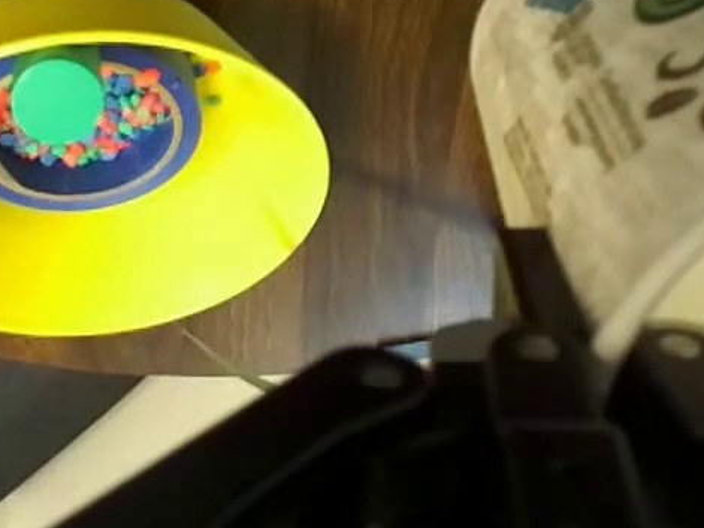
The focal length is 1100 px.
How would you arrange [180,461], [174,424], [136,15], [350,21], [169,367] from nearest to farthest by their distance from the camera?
[180,461]
[136,15]
[350,21]
[169,367]
[174,424]

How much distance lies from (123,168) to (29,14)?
99 mm

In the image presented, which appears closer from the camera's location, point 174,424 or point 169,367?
point 169,367

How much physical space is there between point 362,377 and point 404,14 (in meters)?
0.359

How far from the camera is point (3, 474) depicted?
1762 mm

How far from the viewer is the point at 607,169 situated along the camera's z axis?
147 millimetres

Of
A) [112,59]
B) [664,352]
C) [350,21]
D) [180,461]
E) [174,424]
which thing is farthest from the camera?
[174,424]

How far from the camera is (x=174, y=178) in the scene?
481 mm

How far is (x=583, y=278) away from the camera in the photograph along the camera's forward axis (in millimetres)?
145

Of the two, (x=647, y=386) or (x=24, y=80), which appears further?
(x=24, y=80)

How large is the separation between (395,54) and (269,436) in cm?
38.4

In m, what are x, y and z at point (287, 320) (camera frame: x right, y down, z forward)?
(-0.038, 0.033, 0.654)

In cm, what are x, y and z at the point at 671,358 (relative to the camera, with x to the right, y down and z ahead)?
(3.7, 1.1, 12.7)

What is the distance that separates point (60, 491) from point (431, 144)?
1.408m

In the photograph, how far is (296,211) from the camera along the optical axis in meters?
0.475

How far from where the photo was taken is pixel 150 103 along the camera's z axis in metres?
0.431

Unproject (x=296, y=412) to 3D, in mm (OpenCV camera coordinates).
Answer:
(-6, 15, 115)

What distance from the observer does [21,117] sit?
0.408 m

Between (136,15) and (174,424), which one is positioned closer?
(136,15)

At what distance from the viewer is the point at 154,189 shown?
1.527ft

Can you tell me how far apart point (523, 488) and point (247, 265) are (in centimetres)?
40.0

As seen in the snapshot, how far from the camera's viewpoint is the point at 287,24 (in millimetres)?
448

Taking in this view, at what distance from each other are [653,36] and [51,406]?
1550 millimetres
